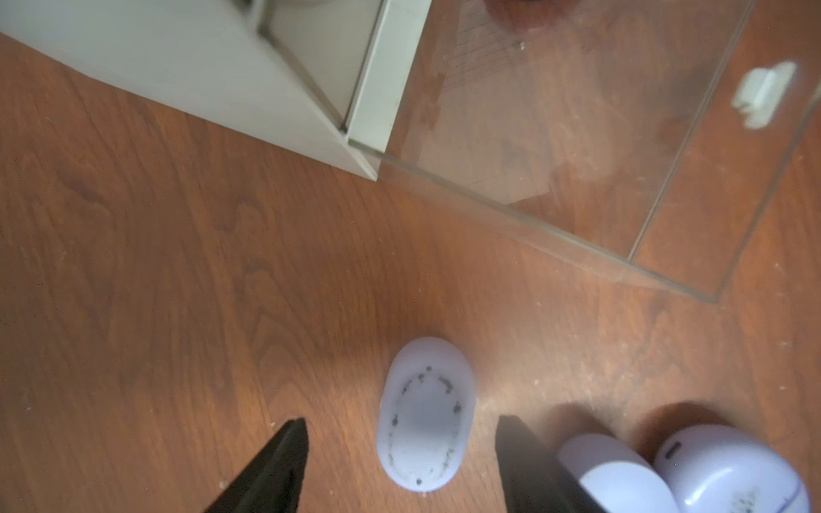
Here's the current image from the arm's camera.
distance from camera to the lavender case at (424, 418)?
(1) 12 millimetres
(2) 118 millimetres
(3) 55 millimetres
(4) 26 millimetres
2
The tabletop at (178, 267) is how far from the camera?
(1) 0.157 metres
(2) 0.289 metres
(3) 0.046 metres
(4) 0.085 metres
1
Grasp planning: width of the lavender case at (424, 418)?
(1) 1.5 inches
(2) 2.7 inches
1
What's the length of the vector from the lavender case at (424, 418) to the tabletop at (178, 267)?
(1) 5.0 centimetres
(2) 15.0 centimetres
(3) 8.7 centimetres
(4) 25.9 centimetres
2
